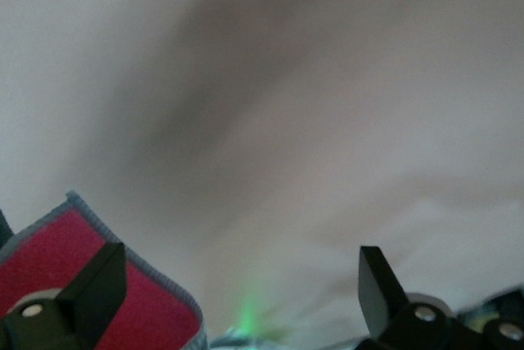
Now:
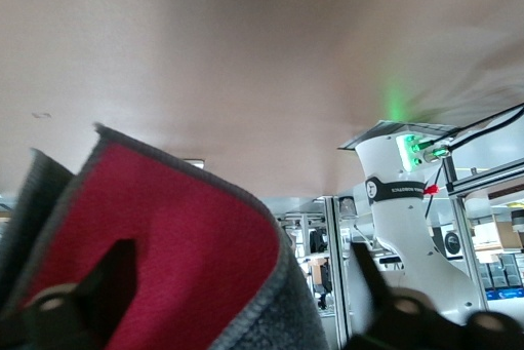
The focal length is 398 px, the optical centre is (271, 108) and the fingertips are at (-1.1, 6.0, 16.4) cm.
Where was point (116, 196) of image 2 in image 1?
[53, 257]
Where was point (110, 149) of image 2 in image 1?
[68, 214]
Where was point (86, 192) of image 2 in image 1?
[32, 243]
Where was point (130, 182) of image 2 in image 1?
[71, 249]
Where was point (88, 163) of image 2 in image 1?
[43, 219]
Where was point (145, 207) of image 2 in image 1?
[73, 275]
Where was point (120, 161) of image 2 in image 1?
[70, 228]
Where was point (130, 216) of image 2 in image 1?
[59, 279]
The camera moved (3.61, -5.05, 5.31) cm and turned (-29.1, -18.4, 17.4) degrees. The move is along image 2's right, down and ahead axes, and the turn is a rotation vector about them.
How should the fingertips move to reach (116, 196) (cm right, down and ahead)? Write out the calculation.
In image 1: (53, 257)
Lens distortion: small
With the camera's turn undone = (53, 257) rotated by (29.1, 18.4, -17.4) degrees = (225, 76)
Shift in y = 76 - 196 = -120 px
Pixels from centre = 76 - 108 = -32 px
Depth = (focal length * move down - pixels from centre * move ahead) / shift = (398 * (-5.05) - (-32) * 5.31) / (-120) = (-2009.9 - (-169.92)) / (-120) = -1839.98 / (-120) = 15.3 cm
Right of the camera = (x - centre x) * depth / focal length = (116 - 271) * 15.3 / 398 = -6.0 cm
Down from the camera = (y - centre y) * depth / focal length = (196 - 108) * 15.3 / 398 = 3.4 cm
From the fingertips = (right, down, depth) - fingertips = (-6.0, 3.4, 15.3) - (-1.1, 6.0, 16.4) = (-4.9, -2.6, -1.1) cm
Would the fingertips close on that exact spot? no
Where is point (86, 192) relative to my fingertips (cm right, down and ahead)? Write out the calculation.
In image 1: (32, 243)
Lens distortion: small
With the camera's turn undone = (32, 243) rotated by (29.1, 18.4, -17.4) degrees = (205, 70)
Shift in y = 70 - 192 = -122 px
Pixels from centre = 70 - 108 = -38 px
Depth = (focal length * move down - pixels from centre * move ahead) / shift = (398 * (-5.05) - (-38) * 5.31) / (-122) = (-2009.9 - (-201.78)) / (-122) = -1808.12 / (-122) = 14.8 cm
Right of the camera = (x - centre x) * depth / focal length = (86 - 271) * 14.8 / 398 = -6.9 cm
Down from the camera = (y - centre y) * depth / focal length = (192 - 108) * 14.8 / 398 = 3.1 cm
From the fingertips = (right, down, depth) - fingertips = (-6.9, 3.1, 14.8) - (-1.1, 6.0, 16.4) = (-5.8, -2.9, -1.6) cm
Would the fingertips close on that exact spot? no
